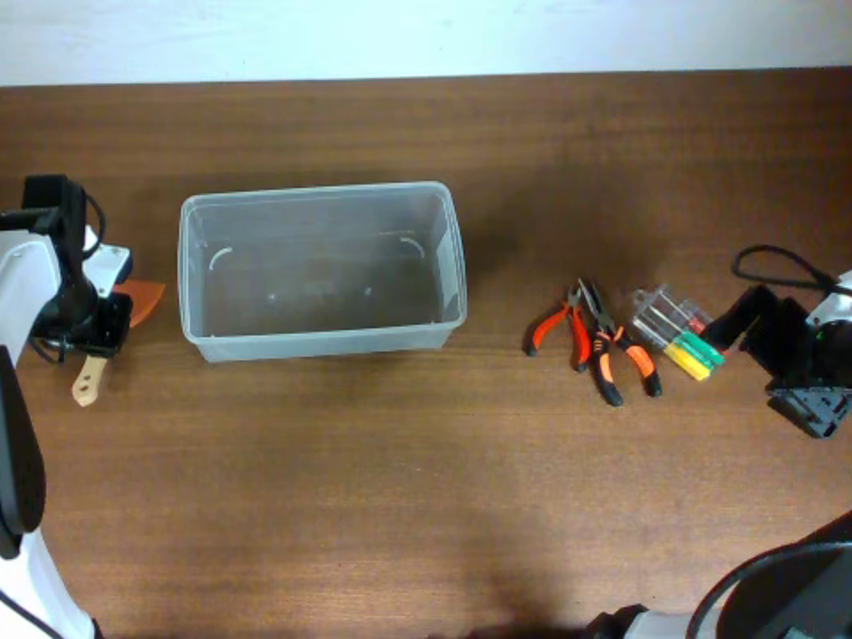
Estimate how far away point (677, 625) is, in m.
0.62
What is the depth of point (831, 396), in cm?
71.5
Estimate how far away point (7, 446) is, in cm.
49.5
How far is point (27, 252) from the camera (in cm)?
63.2
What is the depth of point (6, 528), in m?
0.51
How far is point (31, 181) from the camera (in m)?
0.77
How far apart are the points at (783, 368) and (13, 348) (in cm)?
63.7
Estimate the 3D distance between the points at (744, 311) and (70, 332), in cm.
64.3
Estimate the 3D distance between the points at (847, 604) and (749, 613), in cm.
5.6
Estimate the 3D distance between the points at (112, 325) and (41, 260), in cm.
20.5
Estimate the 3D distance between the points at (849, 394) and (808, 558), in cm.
34.5
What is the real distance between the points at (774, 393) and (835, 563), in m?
0.34
